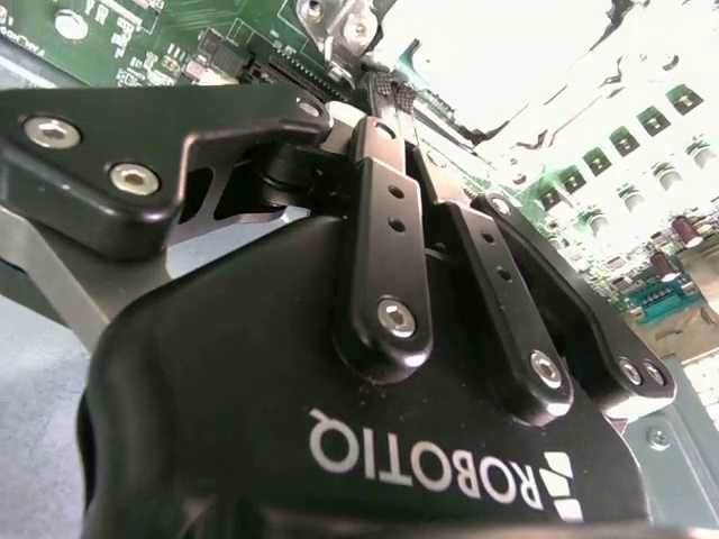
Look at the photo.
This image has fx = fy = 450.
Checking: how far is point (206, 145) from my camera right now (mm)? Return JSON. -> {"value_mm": 92}
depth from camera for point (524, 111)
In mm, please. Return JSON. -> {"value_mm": 140}
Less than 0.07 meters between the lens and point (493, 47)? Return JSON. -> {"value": false}
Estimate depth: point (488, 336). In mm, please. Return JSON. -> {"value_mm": 85}
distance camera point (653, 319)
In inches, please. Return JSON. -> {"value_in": 8}
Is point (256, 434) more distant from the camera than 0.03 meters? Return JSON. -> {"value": true}
